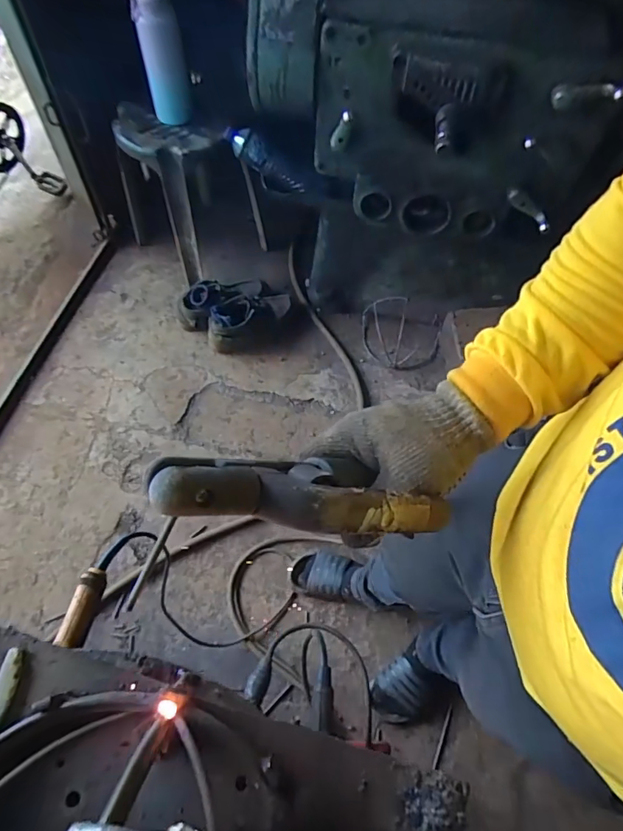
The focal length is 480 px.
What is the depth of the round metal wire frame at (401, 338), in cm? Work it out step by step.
Edges: (361, 329), (441, 329)
True span: about 24.4 cm
Span in the image = 441 - 361 = 80 px
Distance from the camera = focal length * true span / span in the image = 480 * 24.4 / 80 = 146.4 cm
